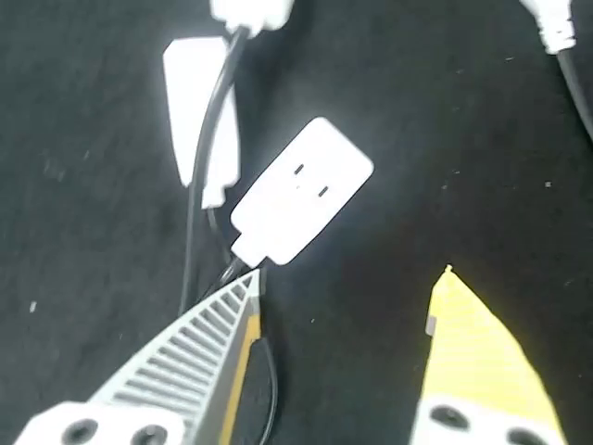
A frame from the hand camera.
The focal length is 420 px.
does the camera sit more than 10 inches from the surface at column 585, row 262
Options: Yes | No
No
What's the distance from my viewpoint to the socket at column 301, row 190?
Options: 2.8 inches | 5.9 inches | 12.2 inches
5.9 inches
Estimate the camera's range to the surface at column 330, row 81.
Options: 9.6 inches | 4.7 inches | 6.7 inches
6.7 inches
Q: distance between the surface at column 585, row 262 and the socket at column 301, row 190?
Options: 4.8 inches | 21.4 inches | 10.1 inches | 2.2 inches
4.8 inches
